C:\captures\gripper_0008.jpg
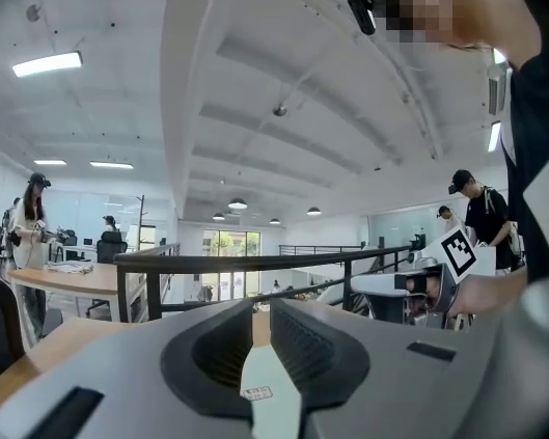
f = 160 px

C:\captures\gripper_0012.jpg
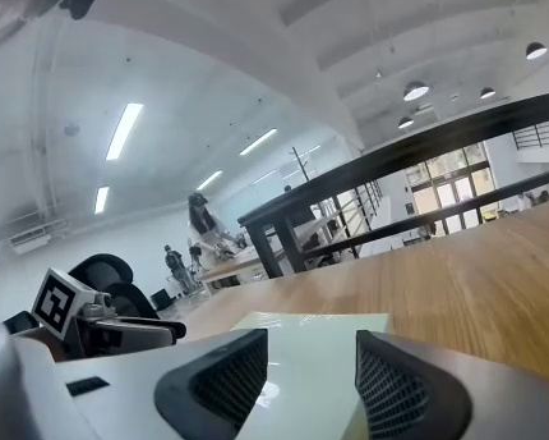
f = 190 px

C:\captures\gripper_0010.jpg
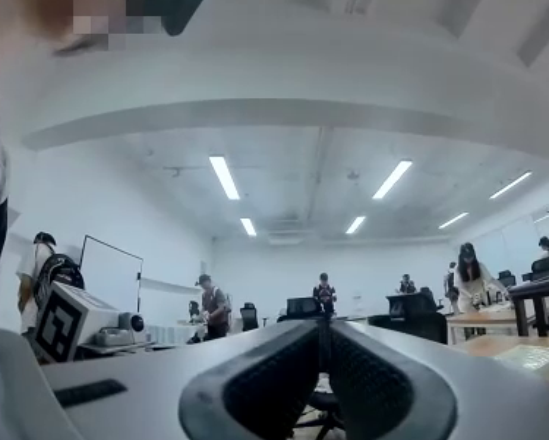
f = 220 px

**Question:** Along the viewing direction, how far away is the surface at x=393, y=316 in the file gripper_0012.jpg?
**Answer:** approximately 0.7 ft

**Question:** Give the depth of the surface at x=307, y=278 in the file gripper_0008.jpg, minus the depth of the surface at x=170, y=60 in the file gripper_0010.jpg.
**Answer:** 22.6 ft

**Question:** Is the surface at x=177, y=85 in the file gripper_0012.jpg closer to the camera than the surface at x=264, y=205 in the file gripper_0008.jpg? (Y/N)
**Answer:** Y

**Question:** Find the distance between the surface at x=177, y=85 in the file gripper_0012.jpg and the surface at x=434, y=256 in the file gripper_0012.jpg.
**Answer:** approximately 13.6 ft

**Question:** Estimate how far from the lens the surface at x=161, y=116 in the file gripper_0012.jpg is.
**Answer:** approximately 11.5 ft

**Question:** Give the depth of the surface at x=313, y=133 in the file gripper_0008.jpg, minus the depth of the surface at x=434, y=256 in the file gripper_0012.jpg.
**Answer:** 11.2 ft

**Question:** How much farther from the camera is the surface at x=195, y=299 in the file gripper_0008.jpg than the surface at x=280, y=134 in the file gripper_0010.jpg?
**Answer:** 12.1 ft

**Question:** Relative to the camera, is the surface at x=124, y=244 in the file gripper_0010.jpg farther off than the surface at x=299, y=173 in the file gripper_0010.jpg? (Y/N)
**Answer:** N

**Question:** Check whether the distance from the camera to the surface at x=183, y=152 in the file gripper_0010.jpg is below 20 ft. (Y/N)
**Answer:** Y

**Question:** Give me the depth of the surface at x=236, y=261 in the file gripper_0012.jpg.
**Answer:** approximately 5.2 ft

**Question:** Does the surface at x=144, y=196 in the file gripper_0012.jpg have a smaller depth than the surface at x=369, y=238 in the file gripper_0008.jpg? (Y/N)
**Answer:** Y

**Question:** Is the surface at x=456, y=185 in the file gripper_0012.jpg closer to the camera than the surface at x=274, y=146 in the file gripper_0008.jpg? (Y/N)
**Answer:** N

